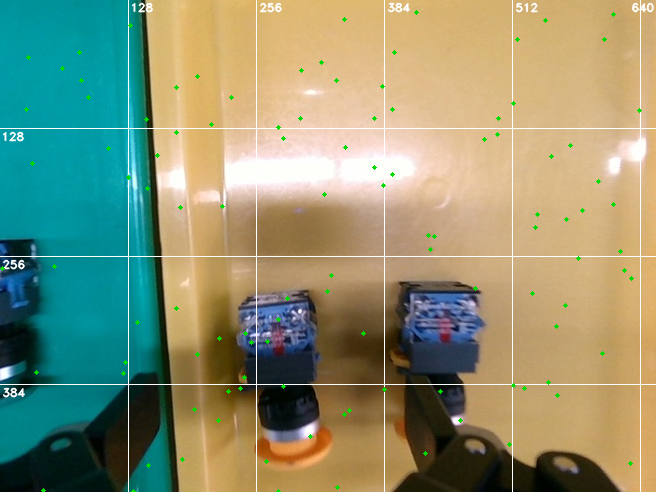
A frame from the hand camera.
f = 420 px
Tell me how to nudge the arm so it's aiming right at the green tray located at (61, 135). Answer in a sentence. You'd go 0.116 metres left and 0.104 metres up.
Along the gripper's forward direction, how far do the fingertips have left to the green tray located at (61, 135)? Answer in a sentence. That'd be 0.059 metres.
